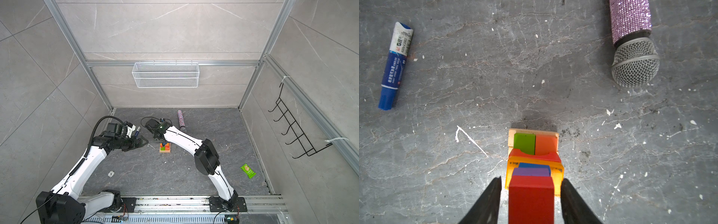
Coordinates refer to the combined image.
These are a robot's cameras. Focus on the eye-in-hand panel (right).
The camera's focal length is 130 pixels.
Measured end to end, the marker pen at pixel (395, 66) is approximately 13 centimeters.
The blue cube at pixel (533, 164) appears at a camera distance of 12 centimeters.
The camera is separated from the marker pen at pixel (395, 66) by 20 centimeters.
